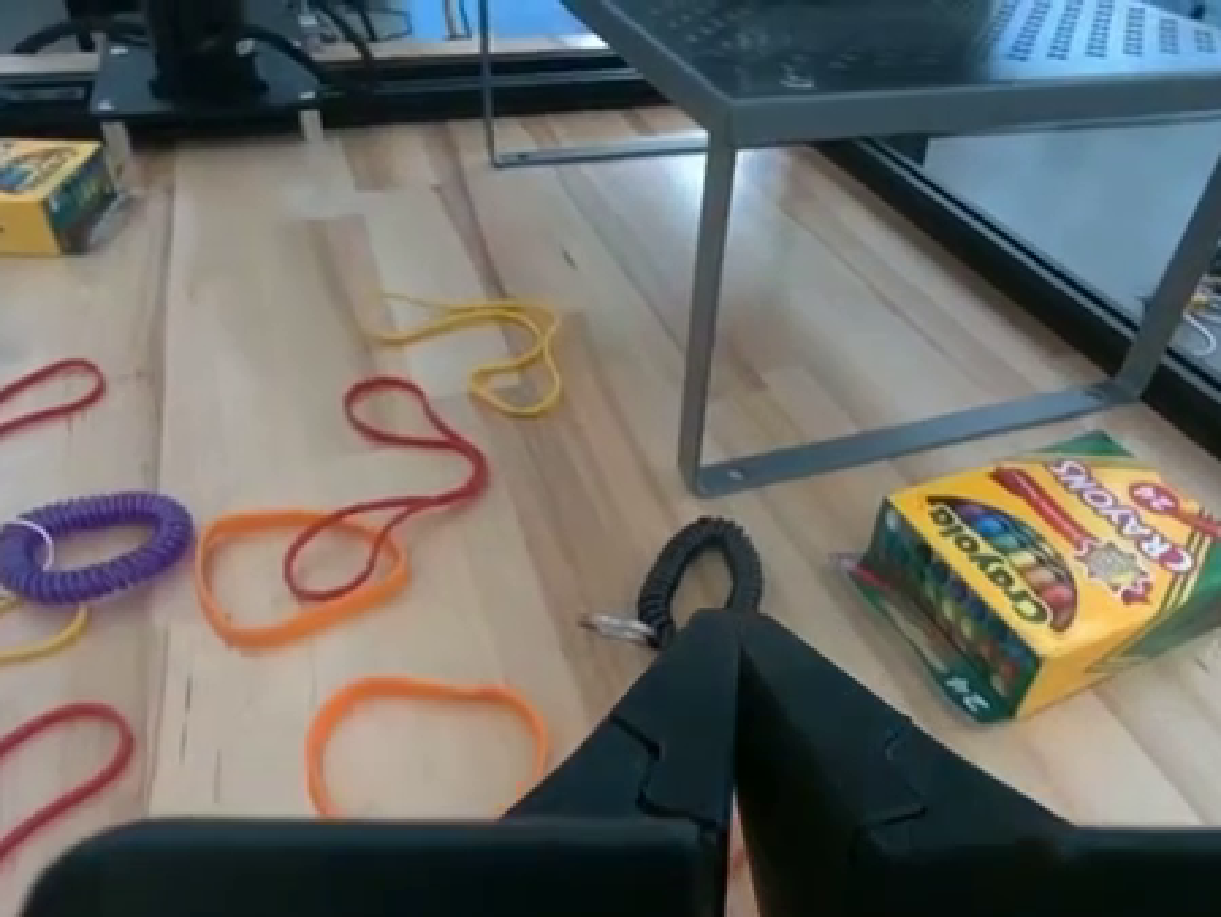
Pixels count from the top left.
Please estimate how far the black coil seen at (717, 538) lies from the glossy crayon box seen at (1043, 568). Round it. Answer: Roughly 4 in in a straight line.
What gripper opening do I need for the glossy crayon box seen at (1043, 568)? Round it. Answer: Probably around 3 in.
